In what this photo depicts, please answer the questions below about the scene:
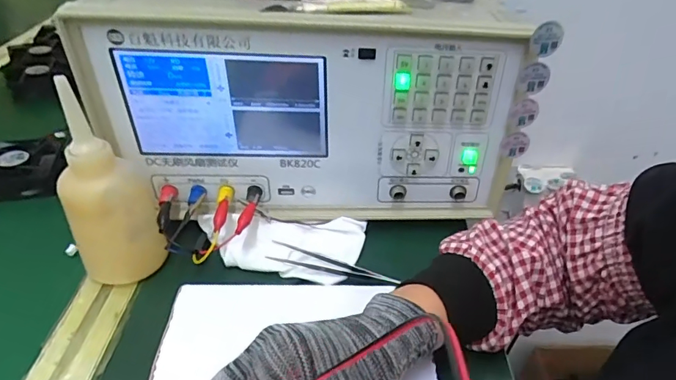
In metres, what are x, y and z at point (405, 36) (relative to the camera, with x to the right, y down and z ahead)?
(0.052, -0.115, 0.350)

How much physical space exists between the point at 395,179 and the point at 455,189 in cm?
6.0

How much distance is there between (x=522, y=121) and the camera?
386 millimetres

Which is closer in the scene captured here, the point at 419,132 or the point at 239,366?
the point at 239,366

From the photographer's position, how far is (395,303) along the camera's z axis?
0.961ft

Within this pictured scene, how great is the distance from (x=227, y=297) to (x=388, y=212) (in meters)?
0.17

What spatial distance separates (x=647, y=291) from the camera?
11.34 inches

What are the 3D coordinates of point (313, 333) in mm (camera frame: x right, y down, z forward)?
(-13, 79, 252)

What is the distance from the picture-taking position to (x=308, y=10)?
0.36 metres

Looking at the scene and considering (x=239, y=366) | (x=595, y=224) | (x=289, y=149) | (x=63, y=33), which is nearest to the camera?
(x=239, y=366)

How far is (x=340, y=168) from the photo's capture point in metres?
0.52

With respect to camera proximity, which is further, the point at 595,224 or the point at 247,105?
the point at 247,105

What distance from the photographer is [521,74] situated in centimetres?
36.1

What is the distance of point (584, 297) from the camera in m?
0.33

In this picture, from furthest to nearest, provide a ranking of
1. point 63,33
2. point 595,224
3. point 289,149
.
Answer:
point 289,149 → point 63,33 → point 595,224

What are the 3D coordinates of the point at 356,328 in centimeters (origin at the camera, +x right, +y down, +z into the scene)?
(1.1, 8.2, 26.7)

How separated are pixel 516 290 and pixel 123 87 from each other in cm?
33.8

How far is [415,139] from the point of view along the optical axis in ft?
1.33

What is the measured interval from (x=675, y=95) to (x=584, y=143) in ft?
0.40

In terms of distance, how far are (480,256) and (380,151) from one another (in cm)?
13.7

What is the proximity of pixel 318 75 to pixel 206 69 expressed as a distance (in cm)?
8.6

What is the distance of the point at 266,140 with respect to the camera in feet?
1.35
